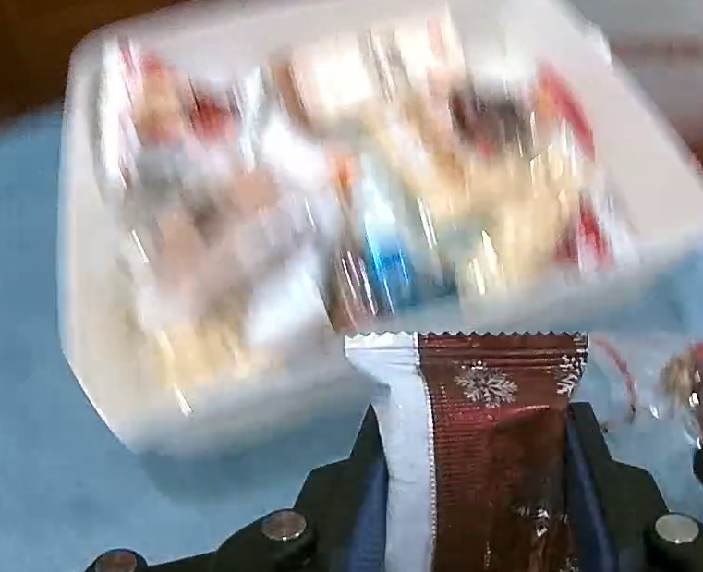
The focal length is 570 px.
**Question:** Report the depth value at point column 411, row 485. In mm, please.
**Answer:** It's roughly 97 mm from the lens.

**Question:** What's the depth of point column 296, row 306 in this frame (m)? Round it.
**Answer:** Roughly 0.23 m from the viewpoint.

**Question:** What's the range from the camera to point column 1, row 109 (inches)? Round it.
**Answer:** It's about 54 in away.

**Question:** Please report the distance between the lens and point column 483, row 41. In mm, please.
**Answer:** It's 366 mm away.

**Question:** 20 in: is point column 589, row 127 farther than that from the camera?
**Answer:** no

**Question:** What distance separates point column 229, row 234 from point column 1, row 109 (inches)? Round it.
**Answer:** Roughly 62 in in a straight line.

